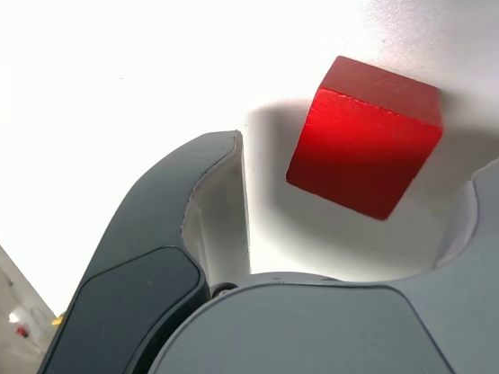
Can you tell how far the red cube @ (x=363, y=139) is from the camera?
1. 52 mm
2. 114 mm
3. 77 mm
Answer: 2
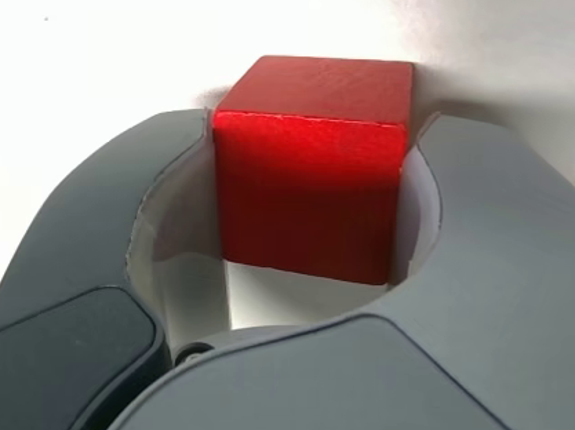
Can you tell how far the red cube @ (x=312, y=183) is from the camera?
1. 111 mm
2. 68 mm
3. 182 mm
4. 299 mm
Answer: 1
